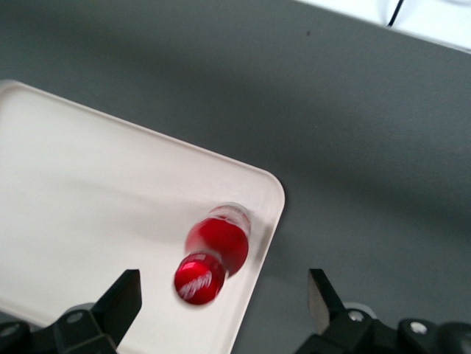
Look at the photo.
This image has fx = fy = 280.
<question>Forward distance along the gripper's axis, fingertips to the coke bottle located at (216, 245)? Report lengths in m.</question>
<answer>About 0.06 meters, forward only.</answer>
